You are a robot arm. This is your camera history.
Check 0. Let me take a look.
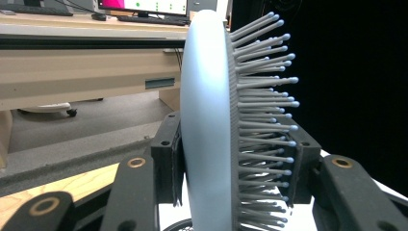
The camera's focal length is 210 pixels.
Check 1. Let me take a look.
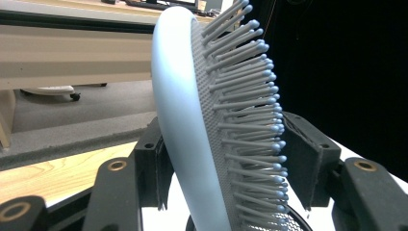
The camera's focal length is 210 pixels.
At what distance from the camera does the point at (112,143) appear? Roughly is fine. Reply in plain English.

About 126 centimeters.

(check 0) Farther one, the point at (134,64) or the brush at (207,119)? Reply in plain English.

The farther one is the point at (134,64).

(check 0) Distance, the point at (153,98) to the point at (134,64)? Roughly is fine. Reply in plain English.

Around 83 centimeters.

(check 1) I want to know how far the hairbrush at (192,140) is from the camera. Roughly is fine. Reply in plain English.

I'd say 7 centimeters.

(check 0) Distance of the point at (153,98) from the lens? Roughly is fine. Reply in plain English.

About 207 centimeters.

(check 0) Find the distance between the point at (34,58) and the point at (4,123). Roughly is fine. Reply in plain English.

Looks like 59 centimeters.

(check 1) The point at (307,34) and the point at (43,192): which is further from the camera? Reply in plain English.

The point at (307,34) is the farther one.

